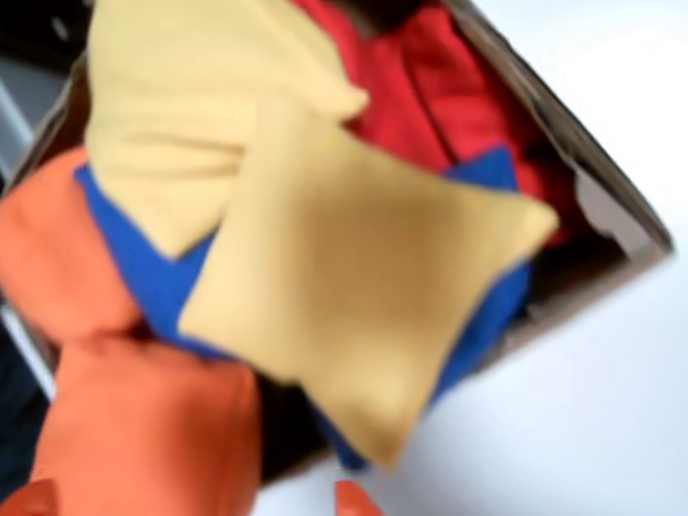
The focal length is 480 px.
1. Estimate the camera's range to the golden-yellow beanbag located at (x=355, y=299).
~5.1 inches
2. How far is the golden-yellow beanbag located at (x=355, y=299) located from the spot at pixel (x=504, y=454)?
~6.4 inches
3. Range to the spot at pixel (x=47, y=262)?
~6.2 inches
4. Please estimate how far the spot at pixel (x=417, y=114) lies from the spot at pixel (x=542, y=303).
~2.7 inches
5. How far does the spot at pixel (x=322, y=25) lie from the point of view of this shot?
~5.4 inches
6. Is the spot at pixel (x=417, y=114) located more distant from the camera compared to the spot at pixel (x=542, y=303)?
yes
